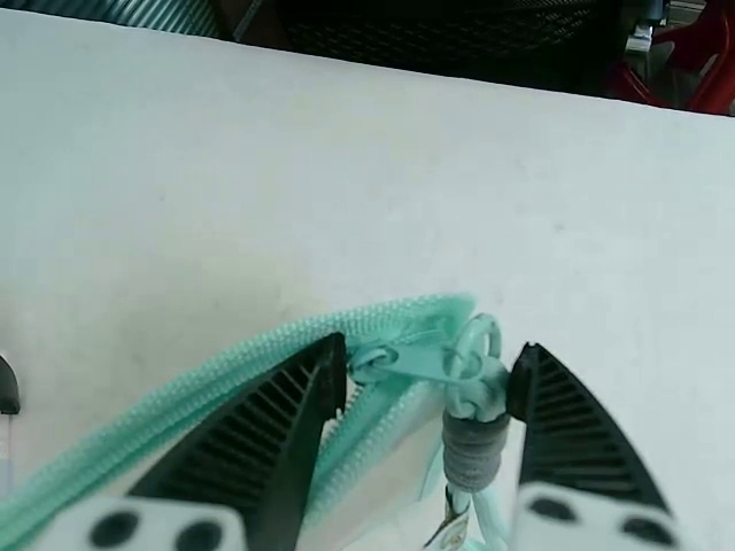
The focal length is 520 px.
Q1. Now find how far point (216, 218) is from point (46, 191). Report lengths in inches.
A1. Around 4.4 inches

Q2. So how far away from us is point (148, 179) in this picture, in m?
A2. Around 0.334 metres

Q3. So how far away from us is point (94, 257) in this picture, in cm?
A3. Around 31.7 centimetres

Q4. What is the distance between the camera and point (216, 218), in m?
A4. Around 0.325 metres

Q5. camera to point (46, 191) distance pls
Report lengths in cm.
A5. Around 33.2 centimetres

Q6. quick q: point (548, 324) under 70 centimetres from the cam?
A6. Yep

